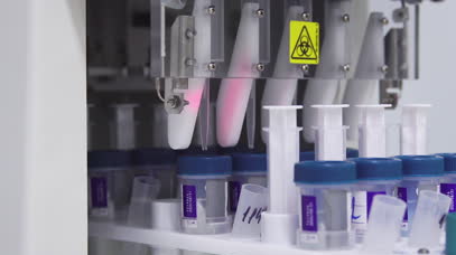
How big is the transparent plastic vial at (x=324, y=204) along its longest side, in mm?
51
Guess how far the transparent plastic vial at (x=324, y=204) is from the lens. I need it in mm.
787
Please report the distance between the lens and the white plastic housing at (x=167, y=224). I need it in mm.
895
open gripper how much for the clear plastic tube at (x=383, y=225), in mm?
18
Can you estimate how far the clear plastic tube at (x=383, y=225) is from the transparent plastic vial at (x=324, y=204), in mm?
39
